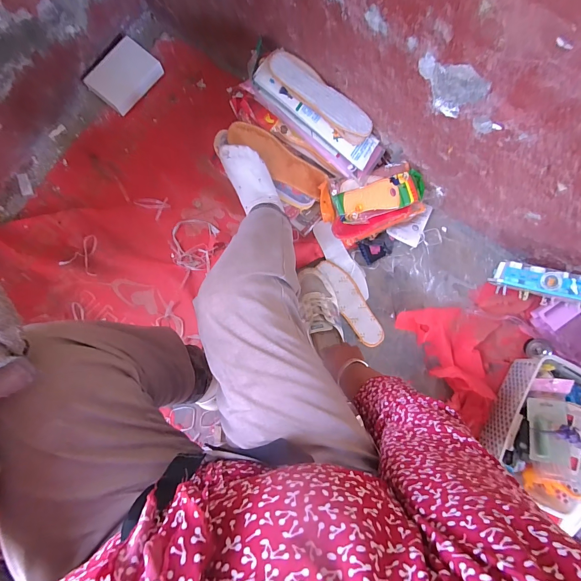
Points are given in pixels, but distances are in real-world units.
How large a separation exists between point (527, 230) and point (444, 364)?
347mm

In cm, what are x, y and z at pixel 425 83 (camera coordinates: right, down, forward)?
(22.7, -34.7, 53.3)

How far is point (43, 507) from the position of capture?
0.294 meters

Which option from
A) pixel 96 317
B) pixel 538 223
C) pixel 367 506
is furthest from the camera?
pixel 96 317

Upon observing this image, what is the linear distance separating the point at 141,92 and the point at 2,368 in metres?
0.771

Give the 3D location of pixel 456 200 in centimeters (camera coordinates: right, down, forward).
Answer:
(38.7, -21.0, 74.2)

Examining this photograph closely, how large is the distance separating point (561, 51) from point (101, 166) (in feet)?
2.858

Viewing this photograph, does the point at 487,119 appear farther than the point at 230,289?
Yes

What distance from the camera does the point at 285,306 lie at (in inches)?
15.35

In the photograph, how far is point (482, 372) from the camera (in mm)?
731

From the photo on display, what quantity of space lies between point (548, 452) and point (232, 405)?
70.8 centimetres

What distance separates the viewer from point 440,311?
77.9cm

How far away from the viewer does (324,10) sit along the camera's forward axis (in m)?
0.526

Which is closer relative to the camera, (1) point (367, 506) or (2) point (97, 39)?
(1) point (367, 506)

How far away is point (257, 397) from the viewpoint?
33.8cm

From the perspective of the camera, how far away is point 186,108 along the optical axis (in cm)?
78.6

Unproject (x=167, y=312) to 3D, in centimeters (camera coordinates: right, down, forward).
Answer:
(-28.3, 5.0, 73.2)

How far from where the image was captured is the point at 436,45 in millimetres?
472

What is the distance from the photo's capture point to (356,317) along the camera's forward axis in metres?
0.759

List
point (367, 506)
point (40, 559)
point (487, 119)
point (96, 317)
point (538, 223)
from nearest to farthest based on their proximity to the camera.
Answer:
point (367, 506) < point (40, 559) < point (487, 119) < point (538, 223) < point (96, 317)

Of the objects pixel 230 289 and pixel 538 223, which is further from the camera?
pixel 538 223

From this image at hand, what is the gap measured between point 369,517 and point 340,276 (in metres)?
0.589

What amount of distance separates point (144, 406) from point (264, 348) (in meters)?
0.173
